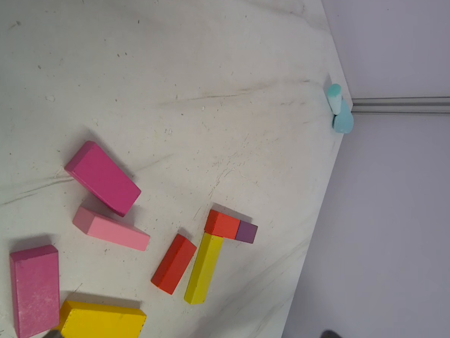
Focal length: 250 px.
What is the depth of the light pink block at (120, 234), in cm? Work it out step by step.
Physical span ~ 6.6 cm
Endpoints: (74, 216), (147, 245)
Span in pixels = sqrt((147 - 74)**2 + (245 - 216)**2) = 79 px
Distance from the camera = focal length * physical span / span in pixels = 250 * 6.6 / 79 = 20.9 cm
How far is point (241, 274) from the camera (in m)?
0.448
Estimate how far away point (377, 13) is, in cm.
45.6
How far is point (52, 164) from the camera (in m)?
0.190
